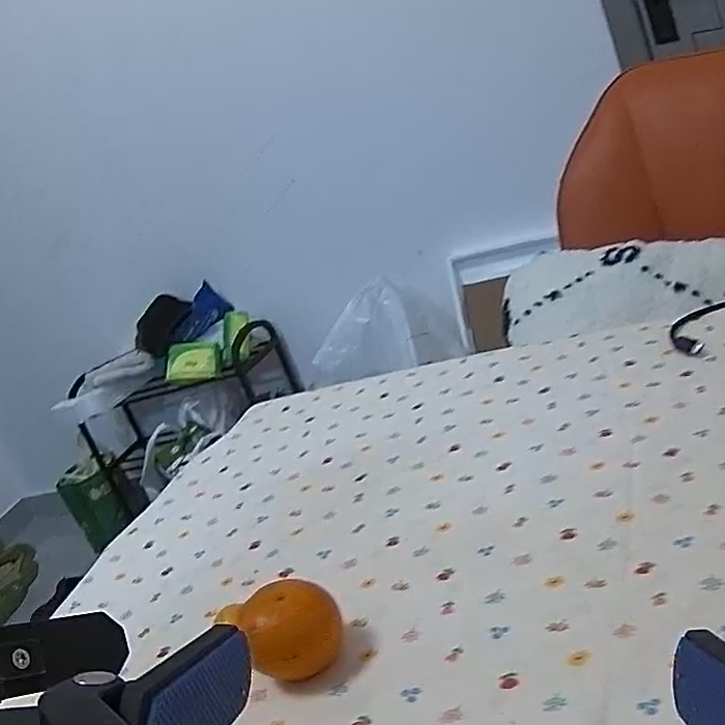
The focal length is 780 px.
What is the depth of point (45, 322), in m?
2.167
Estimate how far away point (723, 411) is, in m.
0.388
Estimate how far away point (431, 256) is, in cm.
181.8
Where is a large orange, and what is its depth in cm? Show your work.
Pixel: (289, 621)
Opposite edges: (262, 586), (313, 675)
Size in pixels = sqrt((313 - 262)^2 + (675 - 586)^2) = 103 px
Actual size ≈ 4.1 cm
Depth = focal length * actual size / size in pixels = 780 * 4.1 / 103 = 31.0 cm
